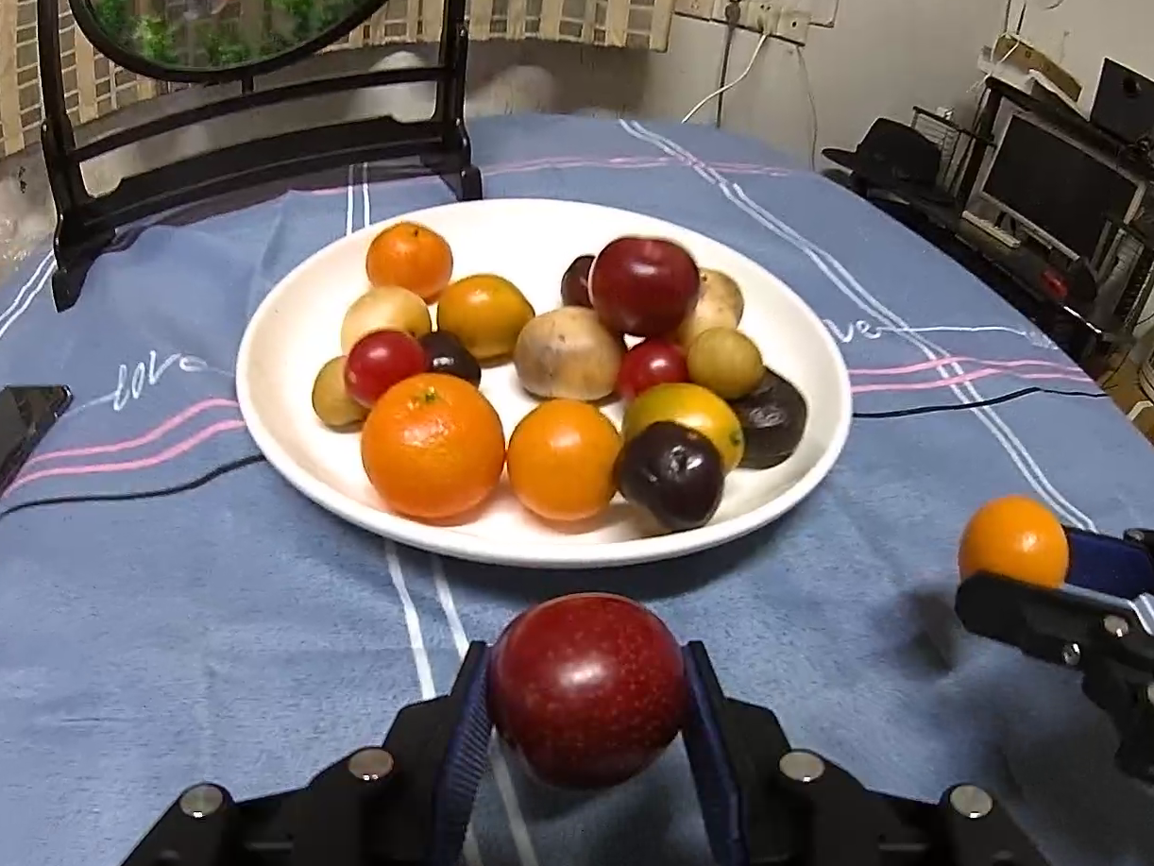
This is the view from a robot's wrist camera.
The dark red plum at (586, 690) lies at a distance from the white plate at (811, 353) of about 209 millimeters.
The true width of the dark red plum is 34 millimeters.
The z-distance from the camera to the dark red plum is 90 millimeters.
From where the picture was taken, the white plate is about 243 millimeters away.
